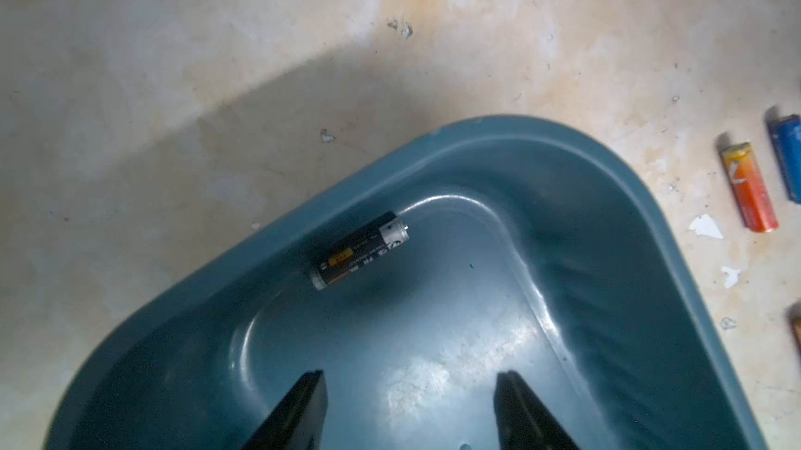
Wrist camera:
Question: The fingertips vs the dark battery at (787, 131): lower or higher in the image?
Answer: The fingertips are lower in the image.

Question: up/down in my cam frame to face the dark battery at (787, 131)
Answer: The gripper should go up.

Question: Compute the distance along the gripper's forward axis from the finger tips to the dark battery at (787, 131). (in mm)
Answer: 94 mm in the pointing direction.

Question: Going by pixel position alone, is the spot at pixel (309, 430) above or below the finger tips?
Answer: In the photo, the spot at pixel (309, 430) is below the finger tips.

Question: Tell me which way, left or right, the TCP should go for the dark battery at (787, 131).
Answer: Right.

